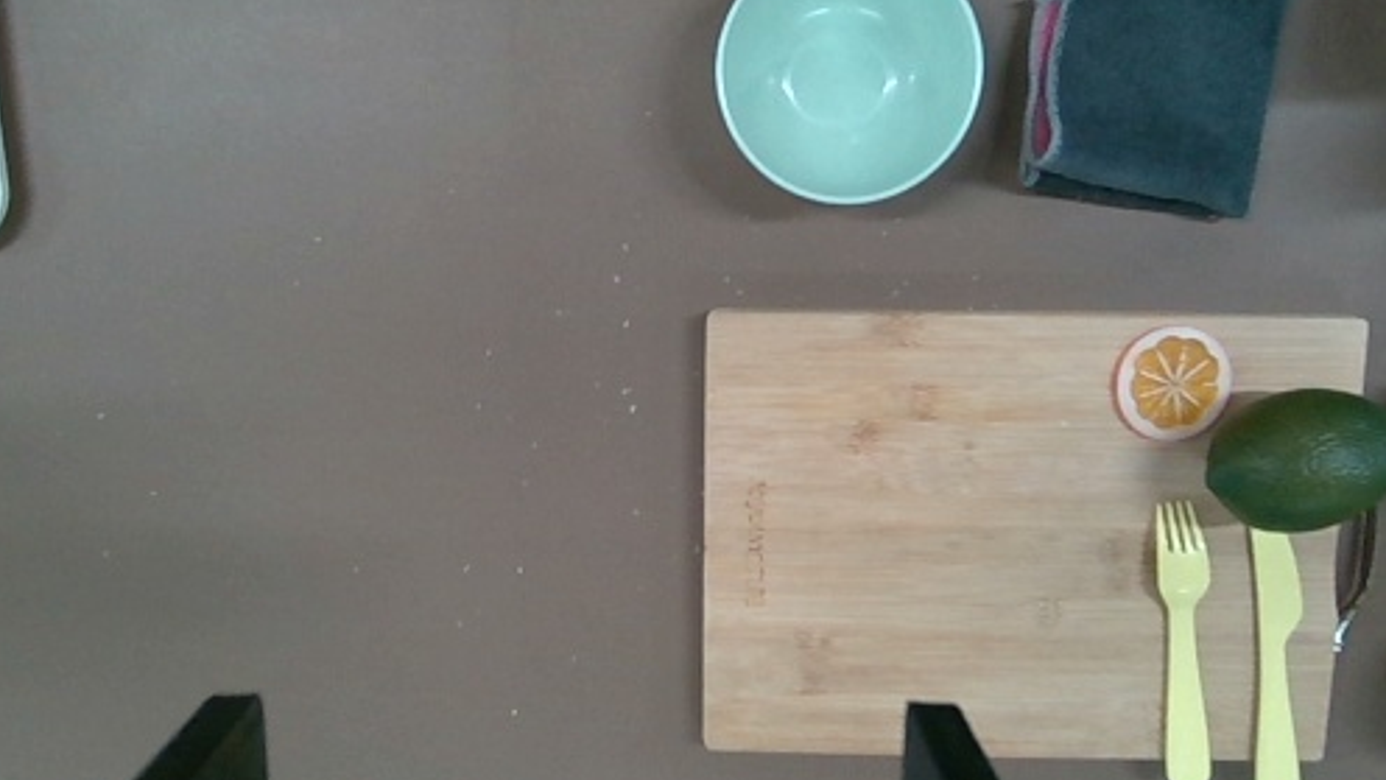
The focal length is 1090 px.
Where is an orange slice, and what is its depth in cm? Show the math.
Pixel: (1172, 384)
Edge pixels: (1116, 384), (1230, 384)
Apparent size = 1230 - 1116 = 114 px
True size ≈ 5.6 cm
Depth = focal length × true size / apparent size = 1090 × 5.6 / 114 = 53.5 cm
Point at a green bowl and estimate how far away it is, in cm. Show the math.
Pixel: (848, 57)
Edge pixels: (716, 68), (982, 68)
Apparent size = 982 - 716 = 266 px
True size ≈ 12.1 cm
Depth = focal length × true size / apparent size = 1090 × 12.1 / 266 = 49.6 cm
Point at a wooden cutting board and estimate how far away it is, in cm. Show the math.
Pixel: (929, 490)
Edge pixels: (1028, 757), (1036, 318)
Apparent size = √((1036 - 1028)² + (757 - 318)²) = 439 px
True size ≈ 23.6 cm
Depth = focal length × true size / apparent size = 1090 × 23.6 / 439 = 58.6 cm
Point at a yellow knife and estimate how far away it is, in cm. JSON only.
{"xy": [1270, 552], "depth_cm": 54.9}
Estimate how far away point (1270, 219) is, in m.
0.542
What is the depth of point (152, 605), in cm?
59.9
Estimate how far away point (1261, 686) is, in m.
0.561
